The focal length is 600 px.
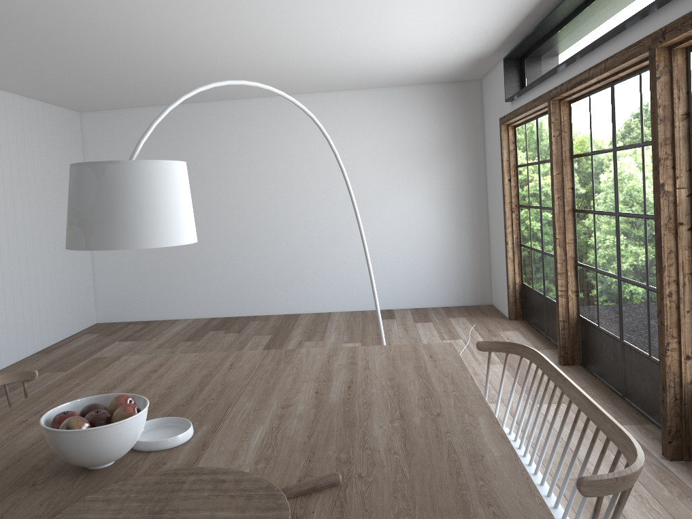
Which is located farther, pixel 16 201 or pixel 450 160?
pixel 450 160

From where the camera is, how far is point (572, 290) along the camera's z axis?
5.04m

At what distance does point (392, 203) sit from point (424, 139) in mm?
901

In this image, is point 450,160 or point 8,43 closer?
point 8,43

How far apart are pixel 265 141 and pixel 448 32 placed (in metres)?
3.25

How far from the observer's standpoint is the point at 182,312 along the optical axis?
797cm

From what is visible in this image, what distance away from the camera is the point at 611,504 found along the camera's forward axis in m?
1.71

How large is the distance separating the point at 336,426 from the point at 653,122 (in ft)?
7.83

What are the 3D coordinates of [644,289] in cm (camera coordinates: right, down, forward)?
(183, 18, 382)

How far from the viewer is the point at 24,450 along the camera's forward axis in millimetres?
1957

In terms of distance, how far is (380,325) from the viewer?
3.15 m

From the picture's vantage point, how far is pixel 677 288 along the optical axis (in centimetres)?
326

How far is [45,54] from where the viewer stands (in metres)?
4.79

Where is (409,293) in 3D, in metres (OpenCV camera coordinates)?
(0.82, 0.43, 7.84)

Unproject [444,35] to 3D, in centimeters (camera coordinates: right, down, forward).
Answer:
(85, -195, 518)

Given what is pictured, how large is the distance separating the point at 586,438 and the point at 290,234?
4.85 metres

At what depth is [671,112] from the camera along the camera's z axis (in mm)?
3161

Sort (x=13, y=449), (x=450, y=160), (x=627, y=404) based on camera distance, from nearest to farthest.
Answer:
1. (x=13, y=449)
2. (x=627, y=404)
3. (x=450, y=160)

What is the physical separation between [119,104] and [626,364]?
6296 millimetres

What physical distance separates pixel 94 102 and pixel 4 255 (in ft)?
7.29

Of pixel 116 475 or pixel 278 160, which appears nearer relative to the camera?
pixel 116 475

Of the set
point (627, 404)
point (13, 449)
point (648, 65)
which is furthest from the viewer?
point (627, 404)

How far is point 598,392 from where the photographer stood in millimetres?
4436
